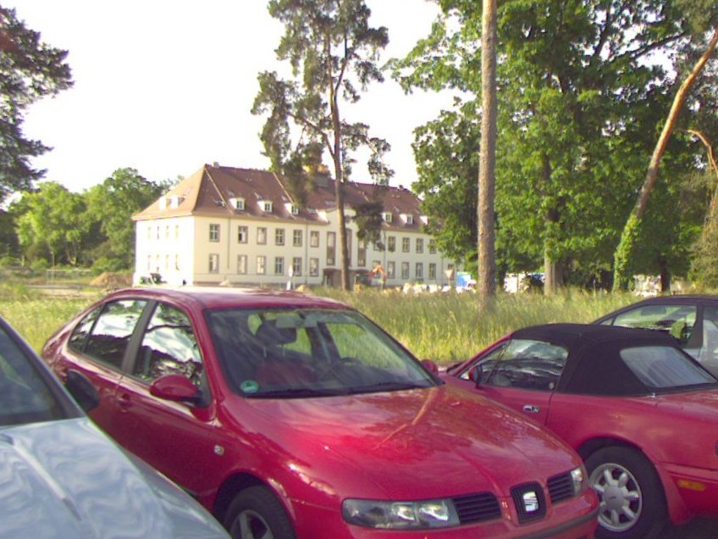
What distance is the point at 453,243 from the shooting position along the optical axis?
252 feet

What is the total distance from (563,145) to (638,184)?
241 inches

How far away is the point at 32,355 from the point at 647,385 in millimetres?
4133

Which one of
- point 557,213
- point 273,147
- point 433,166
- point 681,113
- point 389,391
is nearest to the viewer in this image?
point 389,391

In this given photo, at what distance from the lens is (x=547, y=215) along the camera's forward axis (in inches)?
1876

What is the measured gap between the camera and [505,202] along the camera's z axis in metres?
48.2

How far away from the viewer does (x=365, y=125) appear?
5789 cm

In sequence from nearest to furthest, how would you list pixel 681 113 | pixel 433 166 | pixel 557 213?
1. pixel 681 113
2. pixel 557 213
3. pixel 433 166

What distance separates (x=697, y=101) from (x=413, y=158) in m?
32.4

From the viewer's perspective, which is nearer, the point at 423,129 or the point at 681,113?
the point at 681,113

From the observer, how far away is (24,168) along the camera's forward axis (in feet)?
147

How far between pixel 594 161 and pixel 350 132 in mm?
16893

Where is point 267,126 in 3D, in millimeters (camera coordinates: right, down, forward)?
(-5953, -8931, 55276)

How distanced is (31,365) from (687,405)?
11.6 ft

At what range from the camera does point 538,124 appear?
42921 millimetres

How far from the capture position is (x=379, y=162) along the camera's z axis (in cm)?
5813

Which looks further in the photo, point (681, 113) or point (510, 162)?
point (510, 162)

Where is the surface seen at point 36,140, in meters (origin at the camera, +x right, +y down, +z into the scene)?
(-17.34, -6.67, 45.90)

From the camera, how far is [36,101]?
152 feet

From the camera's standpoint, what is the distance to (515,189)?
4951cm

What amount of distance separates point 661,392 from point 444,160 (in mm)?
68384

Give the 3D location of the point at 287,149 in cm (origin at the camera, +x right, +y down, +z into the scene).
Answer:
(-487, -785, 5782)

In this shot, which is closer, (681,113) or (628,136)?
(681,113)
